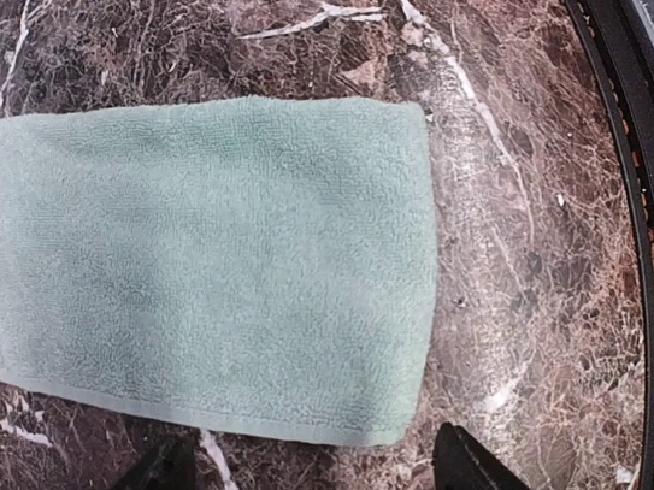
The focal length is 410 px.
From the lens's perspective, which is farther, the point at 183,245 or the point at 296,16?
the point at 296,16

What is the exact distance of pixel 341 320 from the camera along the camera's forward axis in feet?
0.478

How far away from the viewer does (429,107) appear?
6.86 inches

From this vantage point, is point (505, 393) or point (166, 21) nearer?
point (505, 393)

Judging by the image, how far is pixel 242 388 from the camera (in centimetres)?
14.4

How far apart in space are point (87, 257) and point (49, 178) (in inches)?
1.69

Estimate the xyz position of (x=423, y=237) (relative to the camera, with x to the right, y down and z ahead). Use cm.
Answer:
(3.6, -0.3, 15.2)

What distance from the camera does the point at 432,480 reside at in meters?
0.155

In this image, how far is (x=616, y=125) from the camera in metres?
0.171

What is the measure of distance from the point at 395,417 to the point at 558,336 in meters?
0.083

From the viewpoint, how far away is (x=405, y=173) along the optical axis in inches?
6.00

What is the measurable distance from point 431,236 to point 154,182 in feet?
0.366

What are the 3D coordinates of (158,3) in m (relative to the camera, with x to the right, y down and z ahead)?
(-0.091, -0.133, 0.187)

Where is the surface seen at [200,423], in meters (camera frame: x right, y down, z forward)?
(-0.047, 0.068, 0.142)

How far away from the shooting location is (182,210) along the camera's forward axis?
0.154 m

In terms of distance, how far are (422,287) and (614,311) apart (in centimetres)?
10.3

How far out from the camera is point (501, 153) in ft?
0.560

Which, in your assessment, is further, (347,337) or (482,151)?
(482,151)

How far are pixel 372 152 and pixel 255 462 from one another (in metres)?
0.136

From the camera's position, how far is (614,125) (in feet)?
0.561

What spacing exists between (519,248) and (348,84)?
104 mm
